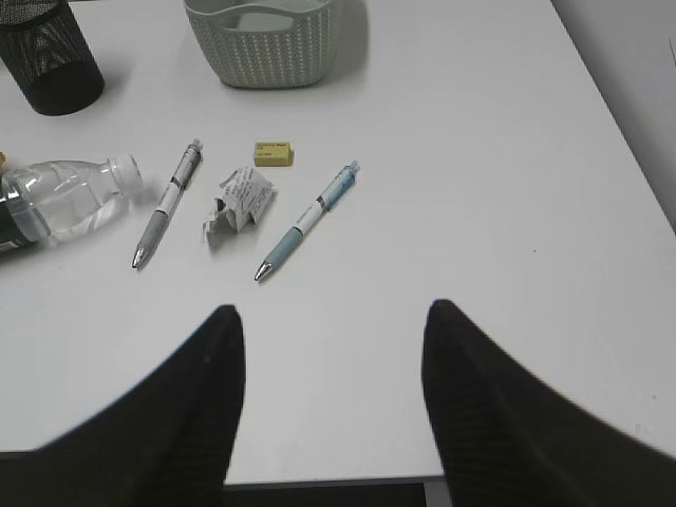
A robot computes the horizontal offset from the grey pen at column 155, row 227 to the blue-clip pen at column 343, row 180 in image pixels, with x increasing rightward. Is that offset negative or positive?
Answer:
positive
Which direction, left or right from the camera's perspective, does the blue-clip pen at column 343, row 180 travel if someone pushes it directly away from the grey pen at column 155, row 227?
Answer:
right
